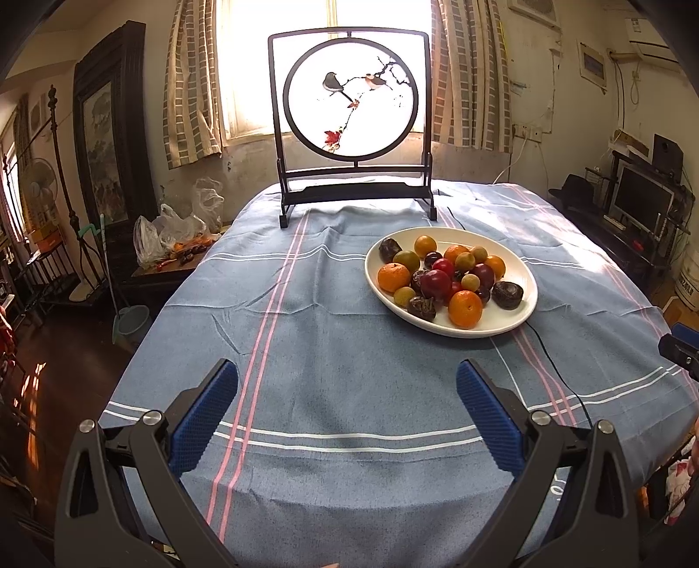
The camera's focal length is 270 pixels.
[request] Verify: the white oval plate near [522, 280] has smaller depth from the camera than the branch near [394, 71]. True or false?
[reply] true
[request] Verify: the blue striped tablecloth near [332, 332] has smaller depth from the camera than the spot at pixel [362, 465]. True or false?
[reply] false
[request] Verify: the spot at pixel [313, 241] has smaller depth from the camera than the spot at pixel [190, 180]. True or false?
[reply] true
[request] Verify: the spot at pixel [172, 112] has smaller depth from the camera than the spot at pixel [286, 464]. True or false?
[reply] false
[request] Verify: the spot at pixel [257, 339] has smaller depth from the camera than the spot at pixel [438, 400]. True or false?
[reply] false
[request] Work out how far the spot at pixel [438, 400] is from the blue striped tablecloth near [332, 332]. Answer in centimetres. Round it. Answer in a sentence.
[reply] I'd say 14 cm.
